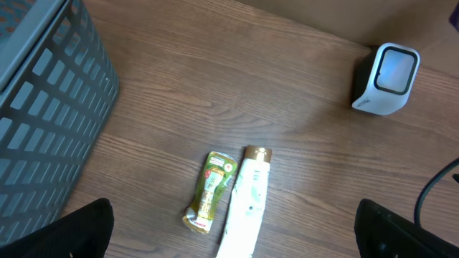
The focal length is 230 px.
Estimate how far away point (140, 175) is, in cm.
42.7
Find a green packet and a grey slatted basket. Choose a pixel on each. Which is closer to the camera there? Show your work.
Green packet: at (220, 167), depth ≈ 39.9 cm
Grey slatted basket: at (59, 89), depth ≈ 25.7 cm
Compare the depths: 25.7 < 39.9
Answer: grey slatted basket
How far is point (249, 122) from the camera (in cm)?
47.3
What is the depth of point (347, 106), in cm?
50.8
